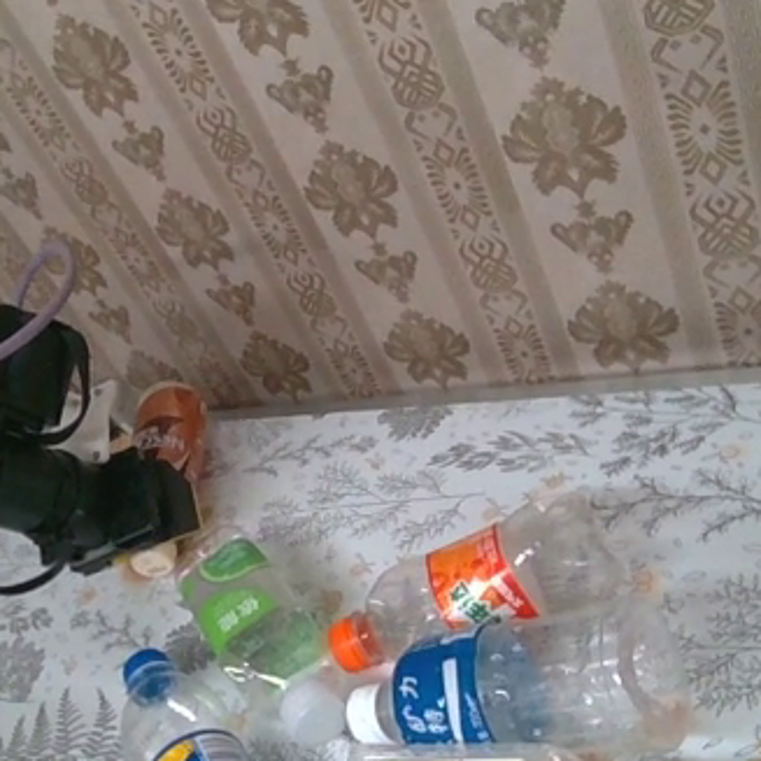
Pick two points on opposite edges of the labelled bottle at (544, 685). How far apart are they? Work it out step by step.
Actual span ≈ 15.9 cm
Opposite edges: (348, 707), (686, 670)
Span in the image = sqrt((686 - 348)^2 + (707 - 670)^2) = 340 px
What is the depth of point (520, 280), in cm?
59.0
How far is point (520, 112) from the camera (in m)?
0.51
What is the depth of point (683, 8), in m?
0.43
